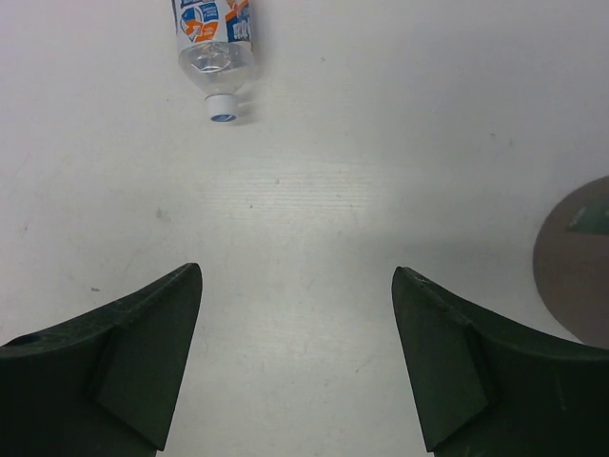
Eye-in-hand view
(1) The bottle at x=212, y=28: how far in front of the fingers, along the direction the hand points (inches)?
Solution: 10.5
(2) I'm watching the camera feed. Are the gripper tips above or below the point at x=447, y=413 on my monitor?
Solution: Above
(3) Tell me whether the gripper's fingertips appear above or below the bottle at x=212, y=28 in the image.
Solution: Below
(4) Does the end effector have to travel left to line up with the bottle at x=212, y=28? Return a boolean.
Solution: True
